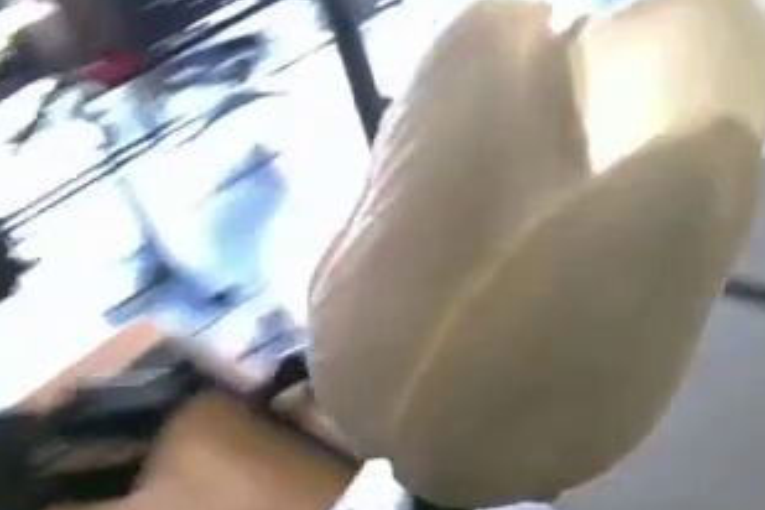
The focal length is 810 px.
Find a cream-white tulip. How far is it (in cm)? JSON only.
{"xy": [555, 273], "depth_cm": 7.5}
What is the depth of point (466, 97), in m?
0.08
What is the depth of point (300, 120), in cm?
370.2
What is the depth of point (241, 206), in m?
3.22
